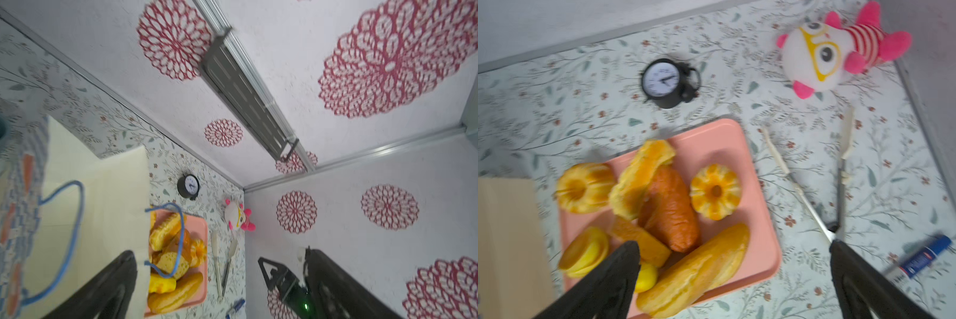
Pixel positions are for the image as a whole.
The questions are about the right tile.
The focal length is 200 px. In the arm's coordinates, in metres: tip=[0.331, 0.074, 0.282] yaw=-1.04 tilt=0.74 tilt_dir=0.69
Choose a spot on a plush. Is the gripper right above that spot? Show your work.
Plush: at (832, 54)
Going straight down, the gripper lands at: (755, 212)
Error right in the image ≈ 0.133 m
Error up in the image ≈ 0.229 m
Image right, in the arm's axes = (cos(yaw), sin(yaw)) = (cos(-1.04), sin(-1.04)) = (0.506, -0.862)
Image up, in the arm's axes = (-sin(yaw), cos(yaw)) = (0.862, 0.506)
Move = error right · image right + error up · image up = 0.133 · (0.506, -0.862) + 0.229 · (0.862, 0.506) = (0.265, 0.001) m
Target = tip + move = (0.331, 0.074) + (0.265, 0.001) = (0.596, 0.075) m
Distance to move = √(0.265² + 0.001²) = 0.265 m
Lined up (within 0.02 m)? 0.265 ≥ 0.02, so no
